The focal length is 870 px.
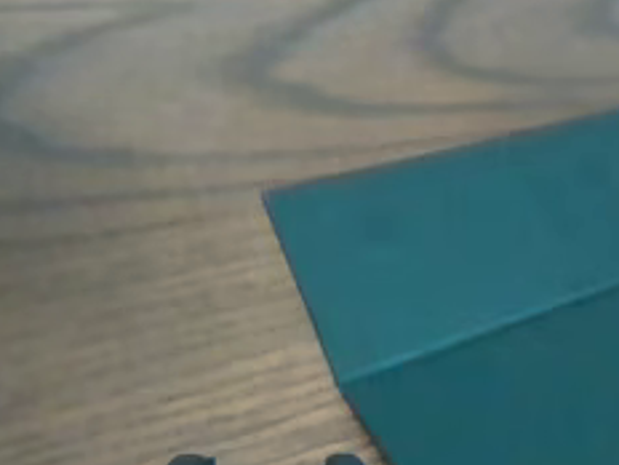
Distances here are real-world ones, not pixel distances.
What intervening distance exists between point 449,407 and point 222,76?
15.7 cm

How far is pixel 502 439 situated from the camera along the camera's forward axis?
1.004ft

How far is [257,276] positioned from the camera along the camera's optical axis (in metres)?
0.32

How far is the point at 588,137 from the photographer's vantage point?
1.344 feet

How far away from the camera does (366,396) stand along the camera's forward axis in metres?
0.31

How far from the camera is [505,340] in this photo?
0.34m

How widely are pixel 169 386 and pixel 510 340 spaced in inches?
5.31

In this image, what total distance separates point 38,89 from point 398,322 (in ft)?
0.53

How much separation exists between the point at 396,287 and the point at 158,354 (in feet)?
0.32

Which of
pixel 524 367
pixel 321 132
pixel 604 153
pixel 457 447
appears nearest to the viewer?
pixel 457 447

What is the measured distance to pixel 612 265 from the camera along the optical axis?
380 mm

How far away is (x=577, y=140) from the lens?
40.7 cm

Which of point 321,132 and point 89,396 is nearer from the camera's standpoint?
point 89,396

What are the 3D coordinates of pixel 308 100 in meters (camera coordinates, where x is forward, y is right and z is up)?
(0.363, -0.001, 0.056)

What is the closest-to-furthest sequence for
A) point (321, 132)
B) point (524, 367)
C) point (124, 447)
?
1. point (124, 447)
2. point (524, 367)
3. point (321, 132)

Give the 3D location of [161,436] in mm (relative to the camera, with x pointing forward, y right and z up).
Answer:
(285, -49, -66)

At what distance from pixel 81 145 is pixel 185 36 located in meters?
0.07

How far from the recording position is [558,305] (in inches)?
14.23

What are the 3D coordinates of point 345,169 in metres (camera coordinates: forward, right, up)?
(0.355, 0.014, 0.026)

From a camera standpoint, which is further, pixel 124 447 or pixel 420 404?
pixel 420 404

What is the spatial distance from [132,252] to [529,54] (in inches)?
8.79

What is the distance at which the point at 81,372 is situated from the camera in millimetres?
284

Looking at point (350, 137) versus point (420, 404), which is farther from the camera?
point (350, 137)
